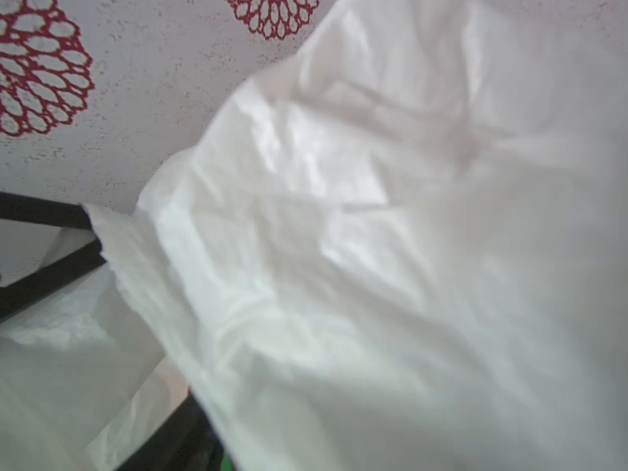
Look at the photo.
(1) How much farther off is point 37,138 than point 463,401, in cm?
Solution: ~31 cm
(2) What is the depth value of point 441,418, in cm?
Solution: ~7 cm
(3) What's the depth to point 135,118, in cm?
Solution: ~43 cm
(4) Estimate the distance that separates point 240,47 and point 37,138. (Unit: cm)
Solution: ~32 cm
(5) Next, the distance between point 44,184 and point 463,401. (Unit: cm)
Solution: ~60 cm
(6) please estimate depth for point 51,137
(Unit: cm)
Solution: ~40 cm
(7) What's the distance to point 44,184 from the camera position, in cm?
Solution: ~43 cm
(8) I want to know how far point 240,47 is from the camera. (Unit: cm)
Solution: ~42 cm
